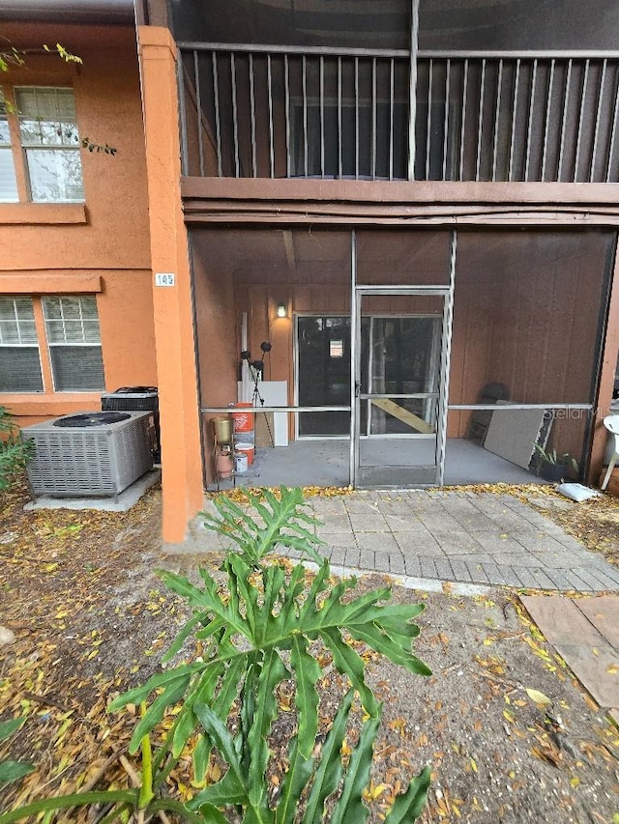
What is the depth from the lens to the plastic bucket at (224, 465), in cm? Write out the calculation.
Edges: (224, 452), (223, 478)
Real size across the view ≈ 32.5 cm
Apparent size = sqrt((224 - 223)^2 + (478 - 452)^2) = 26 px
Focal length ≈ 350 px
Distance = focal length * real size / apparent size = 350 * 32.5 / 26 = 437.5 cm
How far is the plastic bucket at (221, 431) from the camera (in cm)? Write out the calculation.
Edges: (222, 417), (224, 445)
Real size across the view ≈ 34.6 cm
Apparent size = sqrt((224 - 222)^2 + (445 - 417)^2) = 28 px
Distance = focal length * real size / apparent size = 350 * 34.6 / 28 = 432.5 cm
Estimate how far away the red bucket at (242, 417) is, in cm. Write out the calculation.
Edges: (243, 402), (243, 433)
Real size across the view ≈ 41.7 cm
Apparent size = 433 - 402 = 31 px
Distance = focal length * real size / apparent size = 350 * 41.7 / 31 = 470.8 cm
